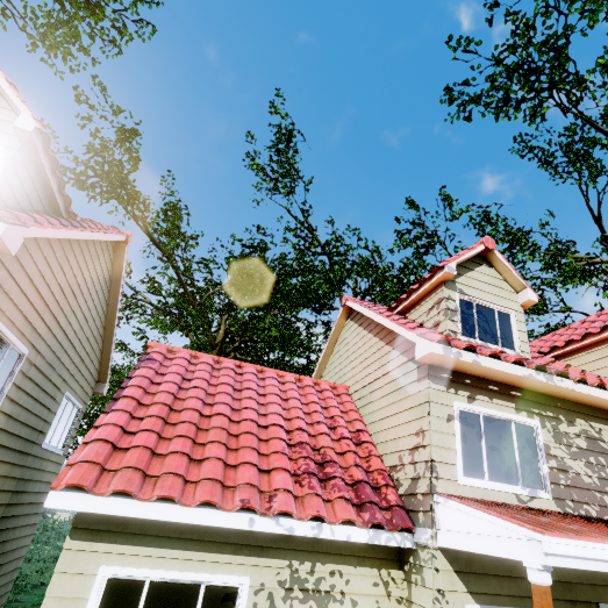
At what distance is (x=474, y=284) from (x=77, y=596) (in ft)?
28.1

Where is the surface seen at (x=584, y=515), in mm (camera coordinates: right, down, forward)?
(5057, 3827, 6311)

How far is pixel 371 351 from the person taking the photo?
9.45 meters

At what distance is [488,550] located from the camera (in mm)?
4475

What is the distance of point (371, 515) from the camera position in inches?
225

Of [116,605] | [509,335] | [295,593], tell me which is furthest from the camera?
[509,335]

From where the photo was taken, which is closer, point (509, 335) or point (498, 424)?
point (498, 424)

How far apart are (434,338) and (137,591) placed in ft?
18.9

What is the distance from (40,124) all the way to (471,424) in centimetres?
896

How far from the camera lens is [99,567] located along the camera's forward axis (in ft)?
16.1

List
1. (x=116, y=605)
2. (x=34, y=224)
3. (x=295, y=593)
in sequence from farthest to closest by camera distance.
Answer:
(x=34, y=224)
(x=295, y=593)
(x=116, y=605)

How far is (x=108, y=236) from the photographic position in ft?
29.7

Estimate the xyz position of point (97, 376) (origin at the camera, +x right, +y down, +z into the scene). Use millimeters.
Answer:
(-6563, 2338, 12164)

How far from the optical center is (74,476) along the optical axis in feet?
16.1

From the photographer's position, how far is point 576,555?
3.80m

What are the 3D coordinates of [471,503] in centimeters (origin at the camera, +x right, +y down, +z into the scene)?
(242, 289, 514)

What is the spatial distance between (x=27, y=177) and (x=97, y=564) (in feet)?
20.2

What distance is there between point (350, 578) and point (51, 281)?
24.7 feet

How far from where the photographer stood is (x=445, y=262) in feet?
26.0

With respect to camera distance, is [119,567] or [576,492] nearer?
[119,567]

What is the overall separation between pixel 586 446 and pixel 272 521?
20.9 ft

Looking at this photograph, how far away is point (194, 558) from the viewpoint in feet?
17.1

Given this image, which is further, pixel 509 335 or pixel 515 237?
pixel 515 237
